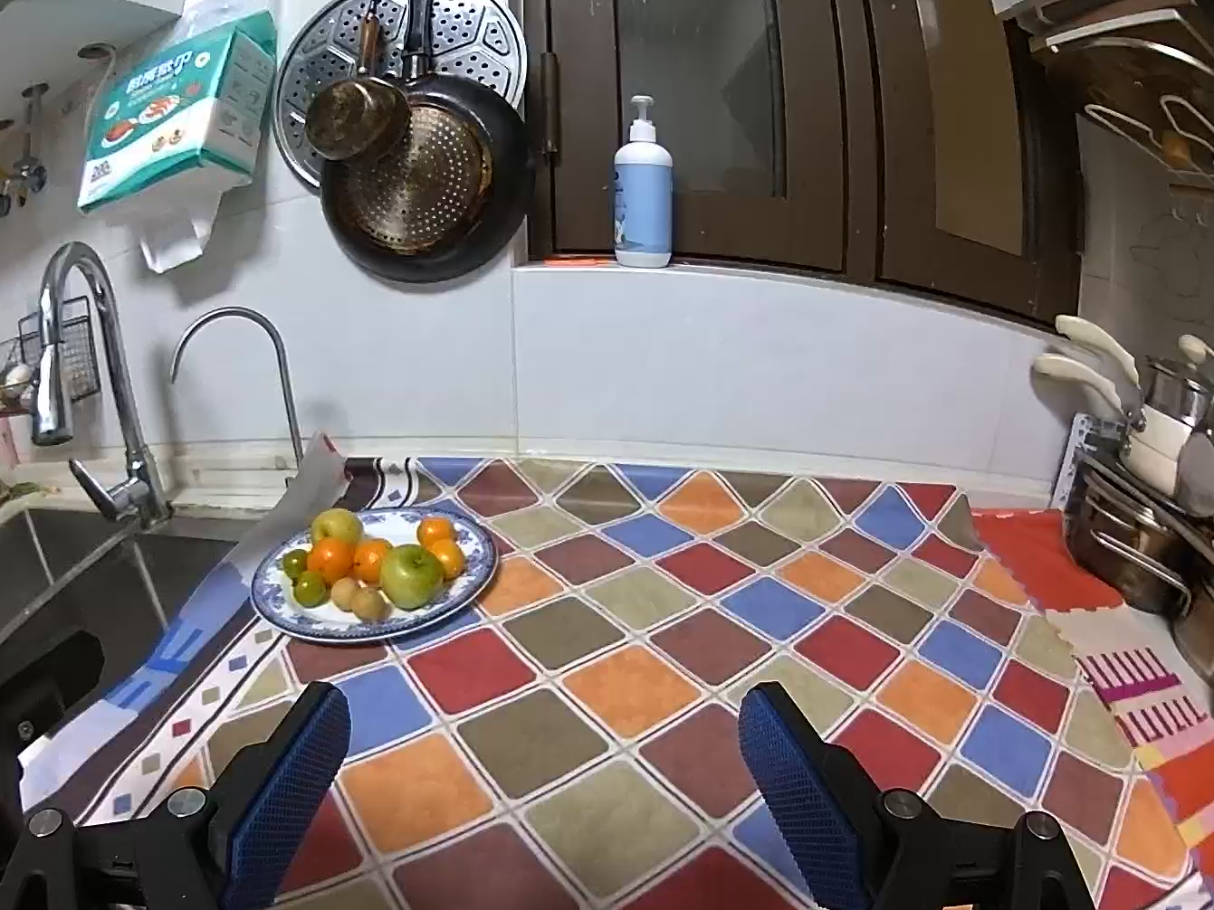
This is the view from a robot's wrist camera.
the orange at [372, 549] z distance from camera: 442 mm.
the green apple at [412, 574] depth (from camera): 409 mm.
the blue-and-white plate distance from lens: 435 mm.
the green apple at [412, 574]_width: 48 mm.
